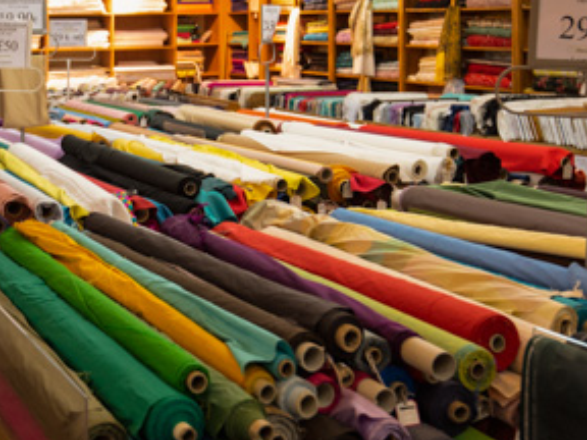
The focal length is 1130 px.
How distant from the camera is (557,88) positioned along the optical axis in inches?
372

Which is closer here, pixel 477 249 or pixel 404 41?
pixel 477 249

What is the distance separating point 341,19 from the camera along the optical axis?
43.5ft

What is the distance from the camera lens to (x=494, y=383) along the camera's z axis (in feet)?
7.41

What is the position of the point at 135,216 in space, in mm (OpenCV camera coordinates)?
(-564, -11, 4002)

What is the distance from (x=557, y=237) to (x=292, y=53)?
10.9m

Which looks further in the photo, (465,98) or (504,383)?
(465,98)

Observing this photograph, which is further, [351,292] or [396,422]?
[351,292]

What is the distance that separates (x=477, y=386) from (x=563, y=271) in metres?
0.67

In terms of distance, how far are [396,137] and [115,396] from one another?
3.63 meters

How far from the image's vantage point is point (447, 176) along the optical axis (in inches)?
183

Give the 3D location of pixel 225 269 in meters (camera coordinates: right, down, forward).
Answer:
(-0.16, 0.12, 2.72)

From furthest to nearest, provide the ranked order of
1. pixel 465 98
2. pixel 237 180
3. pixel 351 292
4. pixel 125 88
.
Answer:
pixel 125 88 → pixel 465 98 → pixel 237 180 → pixel 351 292

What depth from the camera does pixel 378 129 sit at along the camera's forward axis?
231 inches

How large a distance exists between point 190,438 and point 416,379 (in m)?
0.55

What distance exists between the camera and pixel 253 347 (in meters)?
2.10

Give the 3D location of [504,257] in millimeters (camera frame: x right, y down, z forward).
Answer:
(541, 97, 2946)

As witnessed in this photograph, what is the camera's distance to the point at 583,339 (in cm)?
207

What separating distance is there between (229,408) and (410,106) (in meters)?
5.64

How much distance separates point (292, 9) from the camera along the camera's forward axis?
1372 cm

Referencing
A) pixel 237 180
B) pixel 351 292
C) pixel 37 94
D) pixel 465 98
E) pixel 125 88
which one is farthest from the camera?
pixel 125 88

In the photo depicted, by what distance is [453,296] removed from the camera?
247 centimetres

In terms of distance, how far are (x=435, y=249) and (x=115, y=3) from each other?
11.4 metres
